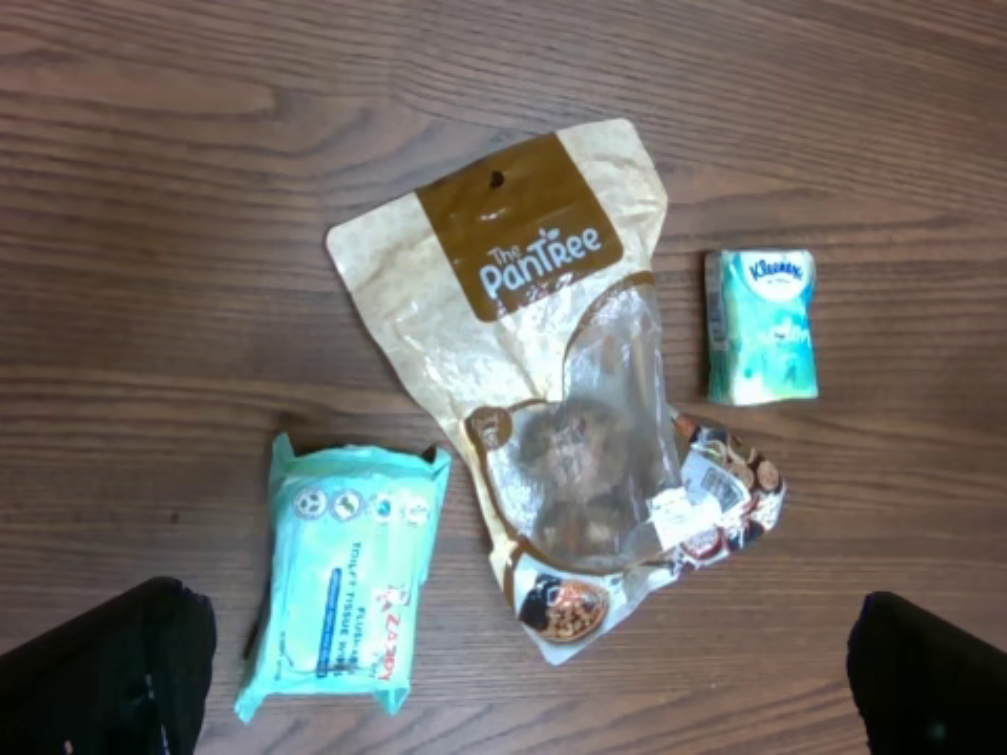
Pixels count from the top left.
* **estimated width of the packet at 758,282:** 4.7 cm
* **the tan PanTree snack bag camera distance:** 28.5 cm
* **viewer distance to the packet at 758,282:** 32.3 cm
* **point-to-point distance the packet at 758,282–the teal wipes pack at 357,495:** 20.9 cm
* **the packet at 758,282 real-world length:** 7.1 cm
